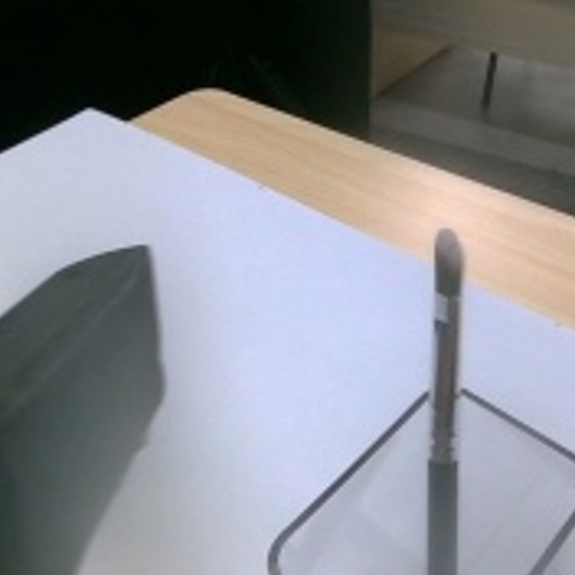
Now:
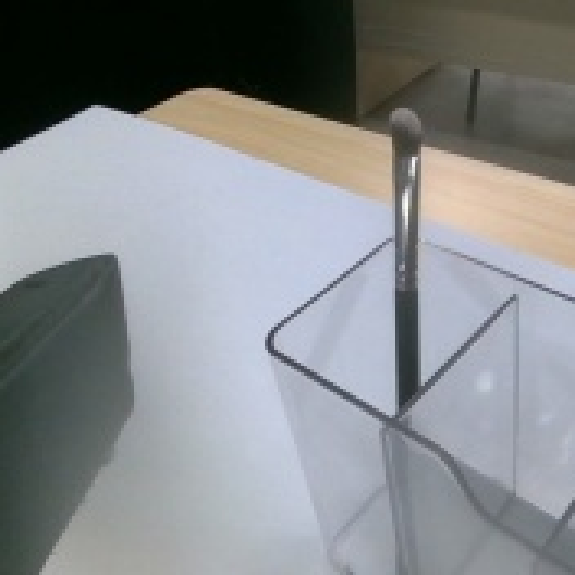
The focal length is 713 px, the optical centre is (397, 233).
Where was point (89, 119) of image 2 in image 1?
[80, 126]
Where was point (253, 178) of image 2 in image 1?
[257, 209]
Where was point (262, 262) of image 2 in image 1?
[264, 321]
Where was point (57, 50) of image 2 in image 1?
[56, 31]
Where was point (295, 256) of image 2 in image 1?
[302, 314]
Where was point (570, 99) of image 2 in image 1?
out of view
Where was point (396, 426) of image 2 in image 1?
out of view
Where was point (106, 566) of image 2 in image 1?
out of view
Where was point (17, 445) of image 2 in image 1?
on the gripper
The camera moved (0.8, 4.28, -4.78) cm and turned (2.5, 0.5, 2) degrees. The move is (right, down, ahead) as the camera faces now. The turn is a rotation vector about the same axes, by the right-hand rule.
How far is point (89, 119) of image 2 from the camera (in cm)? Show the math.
Same point in image 1: (80, 126)
Lens distortion: small
Without the rotation = (80, 126) rotated by (-2.5, -0.5, -2) degrees = (71, 168)
Disparity in y = 168 - 119 = 49 px
Pixels from centre = 168 - 233 = -65 px
Depth = (focal length · move down - pixels from centre · move ahead) / disparity = (713 · 4.28 - (-65) · (-4.78)) / 49 = (3051.64 - 310.7) / 49 = 2740.94 / 49 = 55.9 cm
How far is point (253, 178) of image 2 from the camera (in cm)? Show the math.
Same point in image 1: (257, 209)
Lens distortion: small
Without the rotation = (257, 209) rotated by (-2.5, -0.5, -2) degrees = (250, 245)
Disparity in y = 245 - 178 = 67 px
Pixels from centre = 245 - 233 = 12 px
Depth = (focal length · move down - pixels from centre · move ahead) / disparity = (713 · 4.28 - 12 · (-4.78)) / 67 = (3051.64 - (-57.36)) / 67 = 3109 / 67 = 46.4 cm
